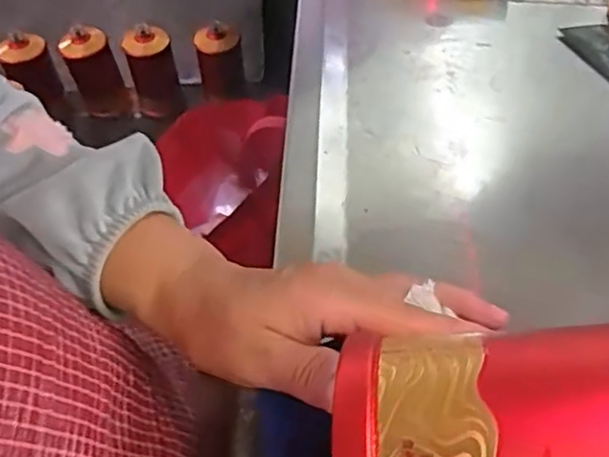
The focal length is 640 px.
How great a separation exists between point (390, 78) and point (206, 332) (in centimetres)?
30.1

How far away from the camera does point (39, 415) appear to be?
0.784 ft

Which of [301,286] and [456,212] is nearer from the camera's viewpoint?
[301,286]

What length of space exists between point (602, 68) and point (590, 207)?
0.526 feet

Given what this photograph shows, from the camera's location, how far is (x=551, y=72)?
514mm

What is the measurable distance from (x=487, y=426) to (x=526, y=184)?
0.28 m

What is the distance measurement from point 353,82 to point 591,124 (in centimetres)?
18.9

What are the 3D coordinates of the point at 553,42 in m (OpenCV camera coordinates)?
(0.221, -0.164, 0.541)

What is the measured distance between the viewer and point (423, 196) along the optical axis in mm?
431

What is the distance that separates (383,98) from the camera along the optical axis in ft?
1.61

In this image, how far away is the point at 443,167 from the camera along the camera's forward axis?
0.44 meters

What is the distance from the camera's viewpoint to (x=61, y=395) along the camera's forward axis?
252 mm

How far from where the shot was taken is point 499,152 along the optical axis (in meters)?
0.46

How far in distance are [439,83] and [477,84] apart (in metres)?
0.03

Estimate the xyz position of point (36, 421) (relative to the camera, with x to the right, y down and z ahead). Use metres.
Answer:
(-0.093, 0.068, 0.237)

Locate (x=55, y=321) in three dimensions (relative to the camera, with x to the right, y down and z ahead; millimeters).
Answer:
(-96, 36, 262)

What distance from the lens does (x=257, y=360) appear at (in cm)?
27.0

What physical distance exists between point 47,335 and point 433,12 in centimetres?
44.8

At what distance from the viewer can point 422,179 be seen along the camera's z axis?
0.44 metres
